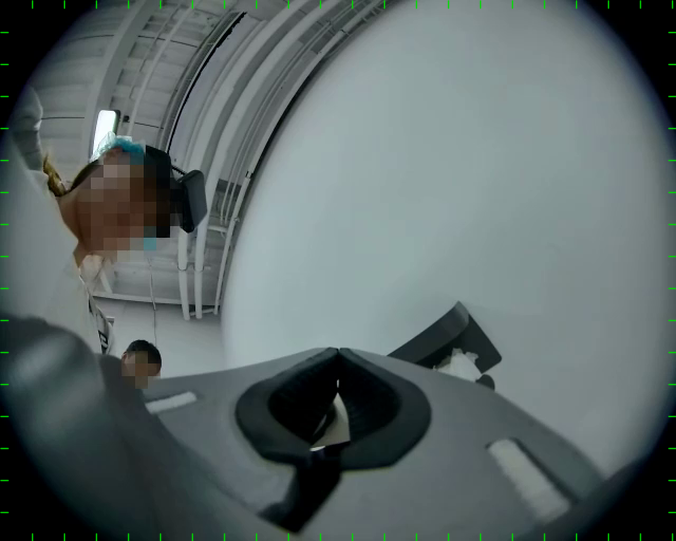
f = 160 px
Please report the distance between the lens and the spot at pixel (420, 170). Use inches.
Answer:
10.4 inches
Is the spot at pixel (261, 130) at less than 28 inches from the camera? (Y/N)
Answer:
N
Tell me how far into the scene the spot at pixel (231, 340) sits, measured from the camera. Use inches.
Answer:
49.7 inches
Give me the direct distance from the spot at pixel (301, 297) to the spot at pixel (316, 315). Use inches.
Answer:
3.6 inches
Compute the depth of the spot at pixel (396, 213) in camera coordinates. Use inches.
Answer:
11.6 inches
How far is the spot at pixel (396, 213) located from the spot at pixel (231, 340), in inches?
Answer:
65.6 inches
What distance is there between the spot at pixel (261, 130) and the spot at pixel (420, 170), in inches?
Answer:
59.9 inches
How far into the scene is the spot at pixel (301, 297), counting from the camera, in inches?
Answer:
19.4 inches
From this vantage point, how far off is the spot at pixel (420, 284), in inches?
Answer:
9.9 inches
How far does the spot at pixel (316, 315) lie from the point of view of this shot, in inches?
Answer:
17.0 inches
